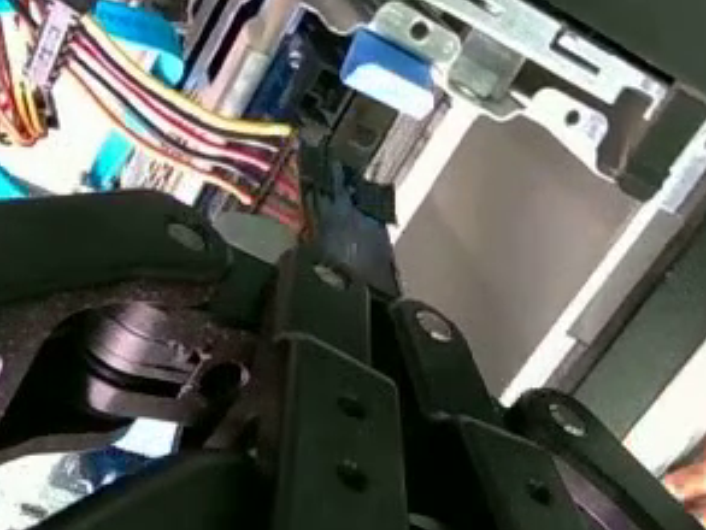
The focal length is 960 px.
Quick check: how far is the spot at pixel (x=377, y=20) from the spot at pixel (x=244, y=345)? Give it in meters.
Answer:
Roughly 0.077 meters.
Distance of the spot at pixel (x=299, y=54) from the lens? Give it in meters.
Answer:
About 0.178 meters.
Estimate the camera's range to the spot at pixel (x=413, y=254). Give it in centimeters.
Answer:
Roughly 31.8 centimeters from the viewpoint.
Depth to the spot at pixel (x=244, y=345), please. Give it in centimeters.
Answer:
Somewhere near 11.4 centimeters.
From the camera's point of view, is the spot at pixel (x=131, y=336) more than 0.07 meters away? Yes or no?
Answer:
yes
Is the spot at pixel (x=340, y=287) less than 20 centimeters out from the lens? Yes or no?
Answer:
yes
